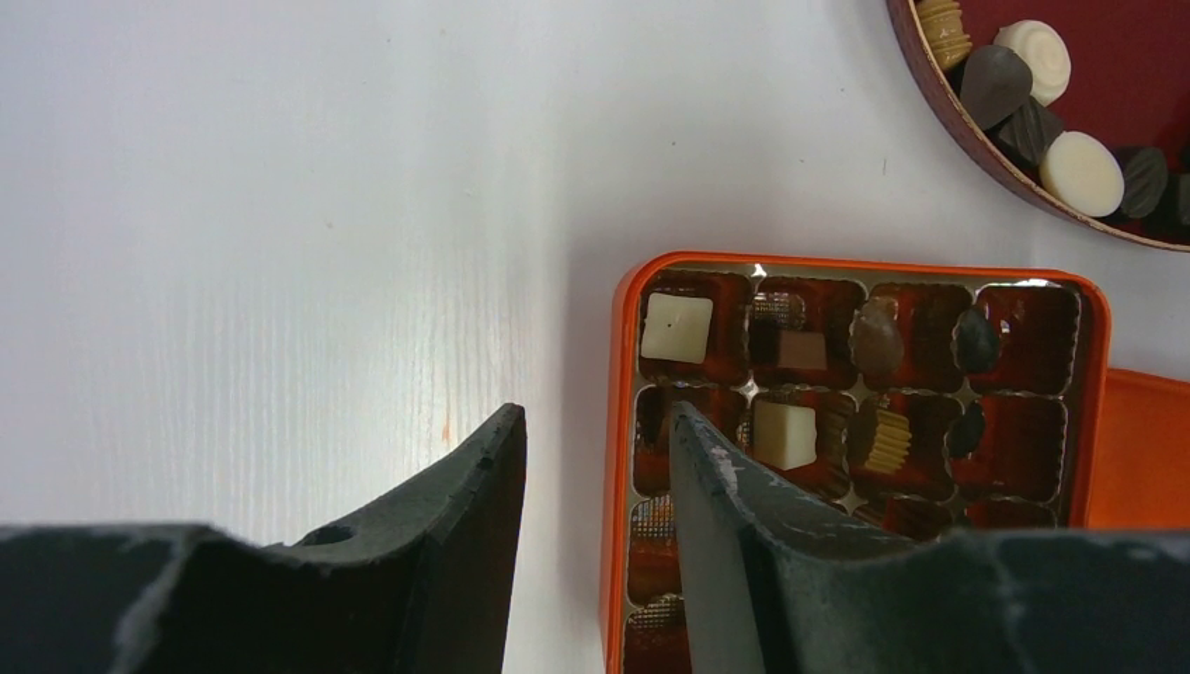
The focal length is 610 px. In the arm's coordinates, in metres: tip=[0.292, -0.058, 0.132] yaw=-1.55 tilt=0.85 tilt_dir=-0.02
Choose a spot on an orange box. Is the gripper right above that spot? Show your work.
Orange box: at (1126, 494)
Spot straight below the gripper: (586, 372)
Offset right in the image ≈ 0.259 m
Offset up in the image ≈ -0.062 m
Image right, in the arm's axes = (cos(yaw), sin(yaw)) = (cos(-1.55), sin(-1.55)) = (0.021, -1.000)
Image up, in the arm's axes = (-sin(yaw), cos(yaw)) = (1.000, 0.021)
Move = offset right · image right + offset up · image up = 0.259 · (0.021, -1.000) + (-0.062) · (1.000, 0.021) = (-0.057, -0.260) m
New position = tip + move = (0.292, -0.058) + (-0.057, -0.260) = (0.235, -0.318) m
Length of the move = √((-0.057)² + (-0.260)²) = 0.266 m
Lined up (within 0.02 m)? 0.266 ≥ 0.02, so no
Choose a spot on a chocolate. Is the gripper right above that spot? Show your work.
Chocolate: at (998, 76)
Spot straight below the gripper: (586, 372)
Offset right in the image ≈ 0.173 m
Offset up in the image ≈ 0.124 m
Image right, in the arm's axes = (cos(yaw), sin(yaw)) = (cos(-1.55), sin(-1.55)) = (0.021, -1.000)
Image up, in the arm's axes = (-sin(yaw), cos(yaw)) = (1.000, 0.021)
Move = offset right · image right + offset up · image up = 0.173 · (0.021, -1.000) + 0.124 · (1.000, 0.021) = (0.128, -0.170) m
New position = tip + move = (0.292, -0.058) + (0.128, -0.170) = (0.420, -0.228) m
Length of the move = √(0.128² + (-0.170)²) = 0.213 m
Lined up (within 0.02 m)? 0.213 ≥ 0.02, so no
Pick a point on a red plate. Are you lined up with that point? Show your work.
Red plate: at (1121, 104)
Spot straight below the gripper: (586, 372)
Offset right in the image ≈ 0.244 m
Offset up in the image ≈ 0.119 m
Image right, in the arm's axes = (cos(yaw), sin(yaw)) = (cos(-1.55), sin(-1.55)) = (0.021, -1.000)
Image up, in the arm's axes = (-sin(yaw), cos(yaw)) = (1.000, 0.021)
Move = offset right · image right + offset up · image up = 0.244 · (0.021, -1.000) + 0.119 · (1.000, 0.021) = (0.124, -0.242) m
New position = tip + move = (0.292, -0.058) + (0.124, -0.242) = (0.416, -0.300) m
Length of the move = √(0.124² + (-0.242)²) = 0.272 m
Lined up (within 0.02 m)? 0.272 ≥ 0.02, so no
